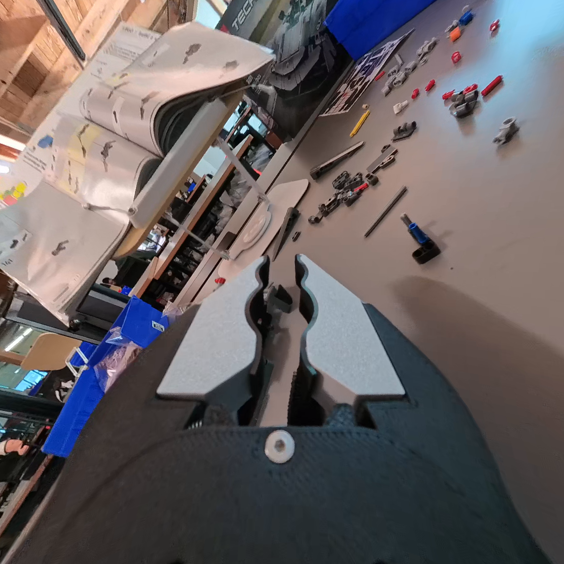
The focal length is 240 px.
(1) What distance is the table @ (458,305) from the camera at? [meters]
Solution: approx. 0.135 m
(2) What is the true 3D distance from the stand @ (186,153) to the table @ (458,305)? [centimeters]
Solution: approx. 35.7 cm
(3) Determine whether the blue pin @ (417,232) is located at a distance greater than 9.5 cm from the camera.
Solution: yep
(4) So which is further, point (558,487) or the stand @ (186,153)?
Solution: the stand @ (186,153)
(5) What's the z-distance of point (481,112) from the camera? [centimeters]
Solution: approx. 19.4 cm
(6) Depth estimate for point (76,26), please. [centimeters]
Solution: approx. 384.4 cm
